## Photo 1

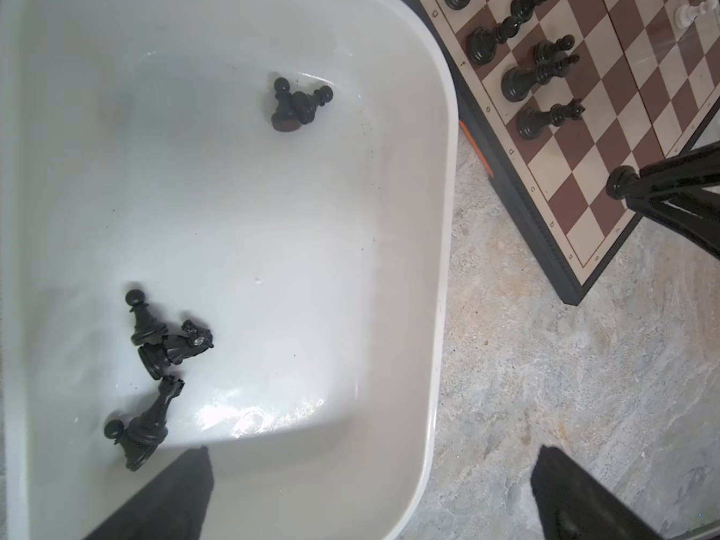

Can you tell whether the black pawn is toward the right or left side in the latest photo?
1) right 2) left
1)

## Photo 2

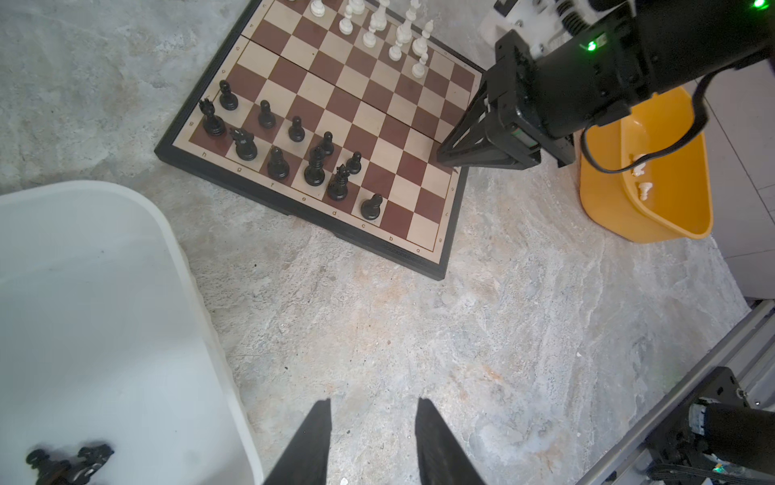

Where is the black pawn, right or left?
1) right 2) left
2)

